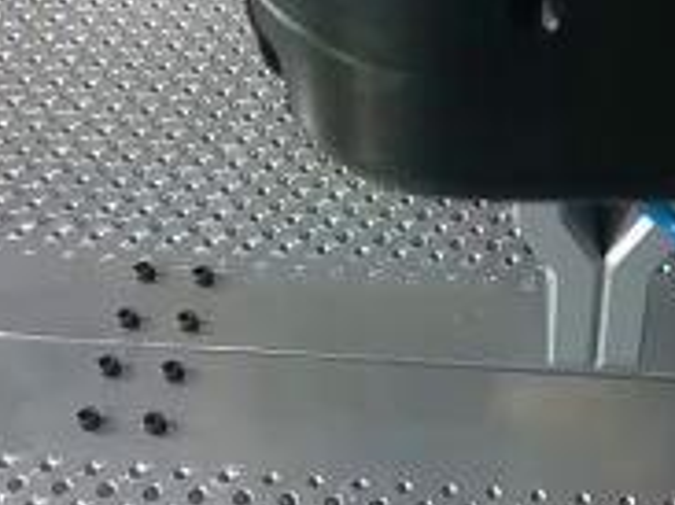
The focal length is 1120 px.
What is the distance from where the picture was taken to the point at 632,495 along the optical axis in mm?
481

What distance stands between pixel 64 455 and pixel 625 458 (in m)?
0.254

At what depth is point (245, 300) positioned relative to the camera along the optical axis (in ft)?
1.904

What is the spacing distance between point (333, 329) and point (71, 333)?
128mm

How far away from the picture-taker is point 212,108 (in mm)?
683

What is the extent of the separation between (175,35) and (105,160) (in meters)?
0.115

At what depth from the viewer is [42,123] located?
68.8 centimetres

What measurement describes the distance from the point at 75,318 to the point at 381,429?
0.553ft

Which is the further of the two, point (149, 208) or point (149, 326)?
point (149, 208)

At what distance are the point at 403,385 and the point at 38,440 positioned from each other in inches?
6.57

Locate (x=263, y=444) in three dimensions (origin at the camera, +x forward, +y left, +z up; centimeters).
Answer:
(52.2, 3.3, -8.8)

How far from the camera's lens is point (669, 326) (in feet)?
1.777

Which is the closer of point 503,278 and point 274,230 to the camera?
point 503,278

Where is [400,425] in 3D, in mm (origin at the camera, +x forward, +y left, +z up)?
(520, -29, -81)

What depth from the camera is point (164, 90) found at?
0.699 meters

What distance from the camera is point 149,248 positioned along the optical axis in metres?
0.612

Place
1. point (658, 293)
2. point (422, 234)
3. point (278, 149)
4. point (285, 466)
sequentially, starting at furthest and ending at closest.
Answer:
point (278, 149), point (422, 234), point (658, 293), point (285, 466)

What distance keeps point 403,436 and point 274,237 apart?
14.6 centimetres

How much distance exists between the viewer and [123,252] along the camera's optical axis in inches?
24.05

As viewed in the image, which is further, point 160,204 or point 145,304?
point 160,204

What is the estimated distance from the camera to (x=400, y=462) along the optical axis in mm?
507

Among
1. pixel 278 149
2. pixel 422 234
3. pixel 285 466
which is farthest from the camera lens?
pixel 278 149

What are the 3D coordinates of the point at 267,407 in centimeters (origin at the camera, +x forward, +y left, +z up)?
(53.5, 3.2, -7.3)
